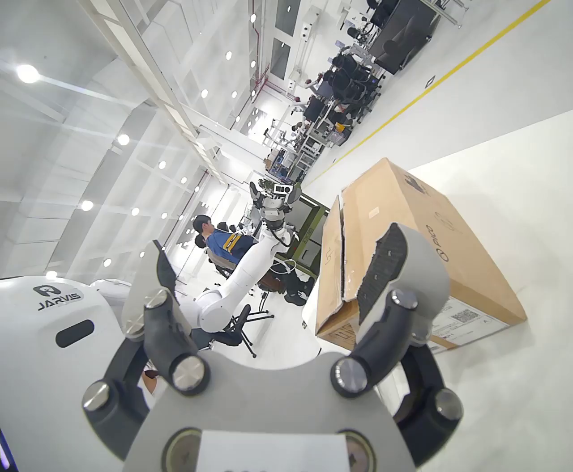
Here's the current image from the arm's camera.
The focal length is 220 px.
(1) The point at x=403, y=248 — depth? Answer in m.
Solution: Approximately 0.082 meters
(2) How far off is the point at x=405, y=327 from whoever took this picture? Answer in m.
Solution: Approximately 0.067 meters
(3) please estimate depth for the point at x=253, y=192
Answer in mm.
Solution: Approximately 591 millimeters
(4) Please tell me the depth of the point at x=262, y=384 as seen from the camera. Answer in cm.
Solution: Approximately 5.8 centimeters
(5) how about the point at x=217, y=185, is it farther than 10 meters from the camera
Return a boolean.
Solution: False
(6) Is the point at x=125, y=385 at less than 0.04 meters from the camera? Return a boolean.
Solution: False
